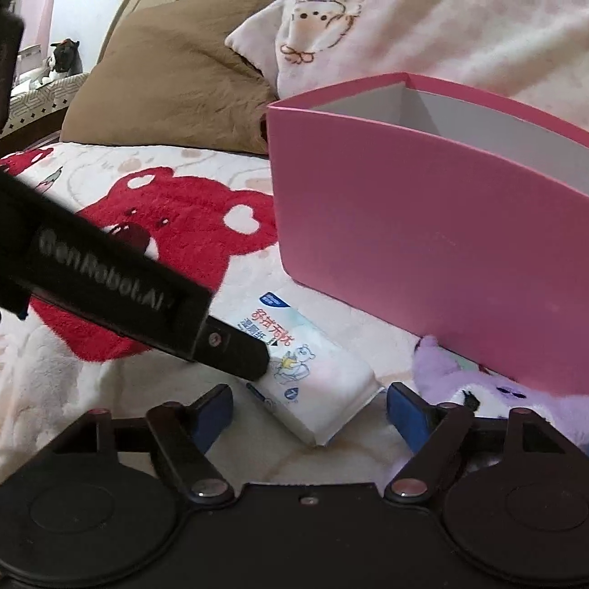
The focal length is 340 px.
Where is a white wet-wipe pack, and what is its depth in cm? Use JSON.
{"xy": [313, 376], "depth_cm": 14.8}
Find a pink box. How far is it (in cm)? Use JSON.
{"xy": [449, 253], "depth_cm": 13.7}
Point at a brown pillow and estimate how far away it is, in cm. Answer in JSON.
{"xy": [168, 76], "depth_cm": 37.1}
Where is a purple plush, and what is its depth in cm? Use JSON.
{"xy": [516, 399], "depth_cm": 11.6}
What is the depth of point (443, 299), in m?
0.156
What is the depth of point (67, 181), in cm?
36.5
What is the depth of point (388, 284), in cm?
17.2
